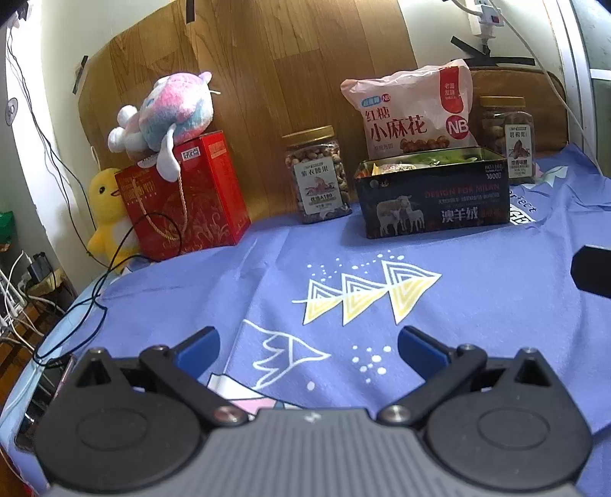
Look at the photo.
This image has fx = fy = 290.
[request] Is the blue cloth near [477, 290] nearer the camera than the pink bag near [414, 111], or is it the reverse?
[reply] The blue cloth
[request] Is the point at [424, 157] nearer the camera than the point at [270, 279], or is it the reverse?
[reply] The point at [270, 279]
[request] Is the point at [551, 314] nearer the camera than the point at [412, 152], or is it the reverse?
[reply] The point at [551, 314]
[request] Is the point at [505, 393] nearer the camera than the point at [475, 289], or is it the reverse?
[reply] The point at [505, 393]
[request] what is distance between the pink bag near [414, 111] and the blue cloth near [477, 290]
[reply] 33.1 cm
